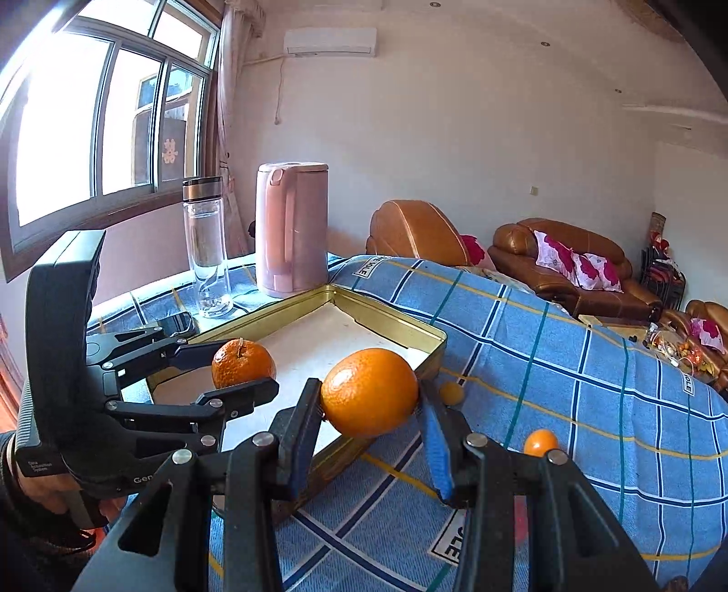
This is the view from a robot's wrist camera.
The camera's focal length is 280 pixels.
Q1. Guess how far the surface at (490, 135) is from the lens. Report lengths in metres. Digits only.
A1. 2.05

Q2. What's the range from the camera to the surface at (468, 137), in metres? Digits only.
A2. 2.06

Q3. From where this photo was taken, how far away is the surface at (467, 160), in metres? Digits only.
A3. 2.17

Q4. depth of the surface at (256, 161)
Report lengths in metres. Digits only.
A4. 2.13

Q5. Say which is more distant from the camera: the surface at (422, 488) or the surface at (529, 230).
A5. surface at (529, 230)

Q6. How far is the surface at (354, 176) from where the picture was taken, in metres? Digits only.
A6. 2.25

